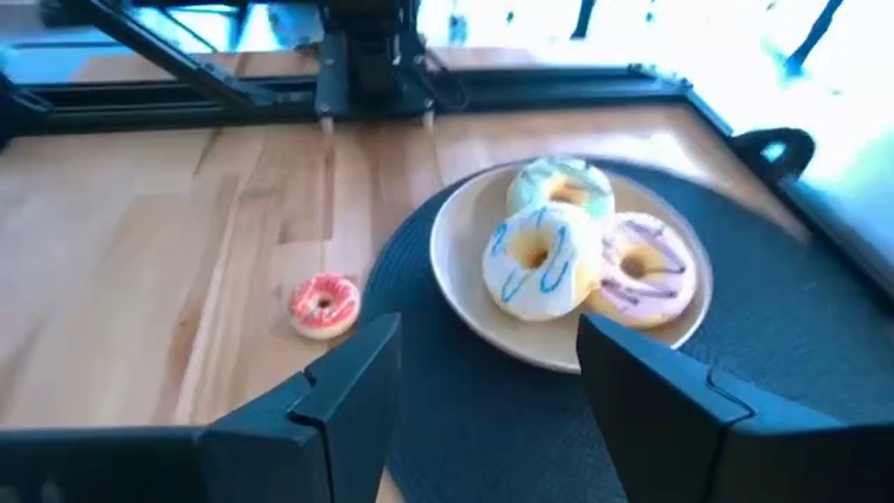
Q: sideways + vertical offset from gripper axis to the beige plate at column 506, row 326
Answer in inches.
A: It's 0.9 in to the right and 3.6 in down.
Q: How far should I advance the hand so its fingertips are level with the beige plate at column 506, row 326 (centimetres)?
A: 16.4 cm ahead.
